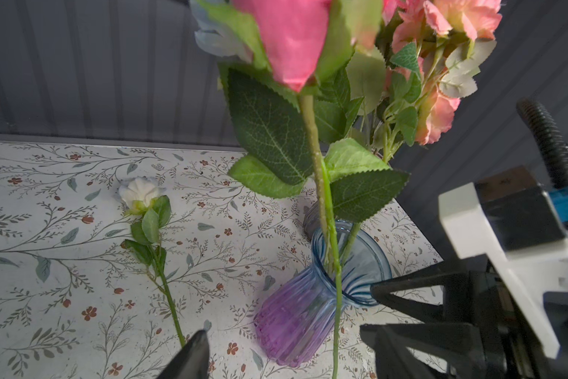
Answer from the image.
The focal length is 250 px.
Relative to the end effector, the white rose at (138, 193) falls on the left.
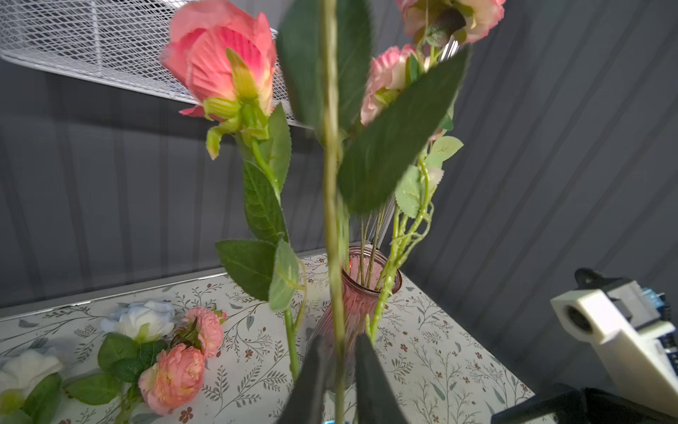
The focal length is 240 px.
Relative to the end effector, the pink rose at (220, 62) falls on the left.
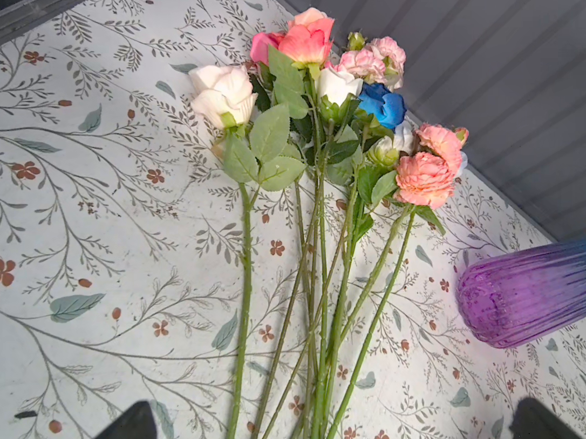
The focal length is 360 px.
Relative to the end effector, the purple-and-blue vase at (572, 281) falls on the right.
